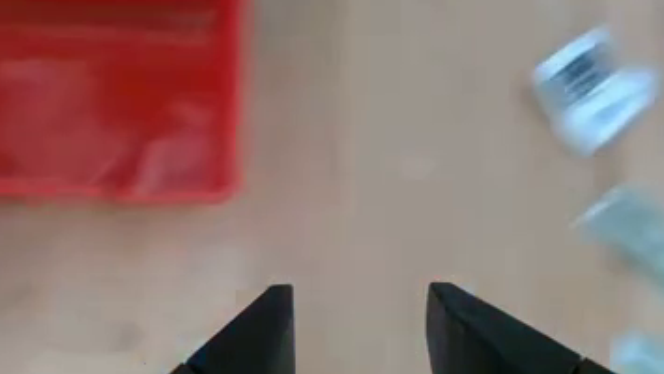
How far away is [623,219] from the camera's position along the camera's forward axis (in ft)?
1.04

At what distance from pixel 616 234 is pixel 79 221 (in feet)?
0.87

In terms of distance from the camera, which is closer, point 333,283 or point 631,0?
point 333,283

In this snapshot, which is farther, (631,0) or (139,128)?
(631,0)

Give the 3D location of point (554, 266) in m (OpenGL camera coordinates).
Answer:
(0.110, -0.040, -0.307)

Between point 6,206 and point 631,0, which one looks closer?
point 6,206

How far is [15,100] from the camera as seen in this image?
0.939 feet

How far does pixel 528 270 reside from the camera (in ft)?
1.00

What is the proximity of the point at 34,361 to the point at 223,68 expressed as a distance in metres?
0.16

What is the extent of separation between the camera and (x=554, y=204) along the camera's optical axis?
316mm

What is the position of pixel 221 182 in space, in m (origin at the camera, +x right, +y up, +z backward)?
(-0.046, 0.002, -0.252)

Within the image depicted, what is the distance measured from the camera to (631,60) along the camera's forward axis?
0.35m

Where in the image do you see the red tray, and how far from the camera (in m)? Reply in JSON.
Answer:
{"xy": [55, 71], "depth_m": 0.293}

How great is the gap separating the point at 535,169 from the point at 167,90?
193mm

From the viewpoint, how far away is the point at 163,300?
10.79 inches

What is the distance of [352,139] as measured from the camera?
309mm

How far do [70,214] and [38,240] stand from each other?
18mm

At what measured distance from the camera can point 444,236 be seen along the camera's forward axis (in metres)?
0.30
